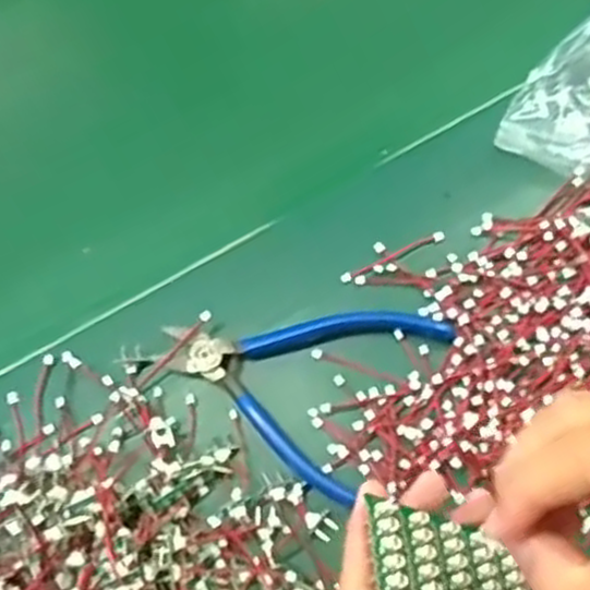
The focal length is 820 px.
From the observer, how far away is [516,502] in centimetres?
22.3

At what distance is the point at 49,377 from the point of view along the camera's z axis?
0.43m

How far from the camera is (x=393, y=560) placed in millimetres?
285

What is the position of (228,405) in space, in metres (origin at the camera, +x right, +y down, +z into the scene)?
(-0.031, 0.057, 0.423)

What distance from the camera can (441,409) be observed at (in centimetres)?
39.9

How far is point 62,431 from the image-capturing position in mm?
427

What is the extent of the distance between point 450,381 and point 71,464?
18.9 cm

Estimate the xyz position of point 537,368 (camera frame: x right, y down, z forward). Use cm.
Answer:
(12.2, 3.6, 39.5)

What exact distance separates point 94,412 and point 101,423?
1.1 cm

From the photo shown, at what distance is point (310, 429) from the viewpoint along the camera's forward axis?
0.41 metres

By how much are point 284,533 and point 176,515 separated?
0.05 m

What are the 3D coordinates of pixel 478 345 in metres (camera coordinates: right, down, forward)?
(0.092, 0.025, 0.401)

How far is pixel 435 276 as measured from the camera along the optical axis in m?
0.42

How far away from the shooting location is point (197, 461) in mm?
404

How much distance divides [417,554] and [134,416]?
0.591 ft

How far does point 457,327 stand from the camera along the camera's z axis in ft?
1.34
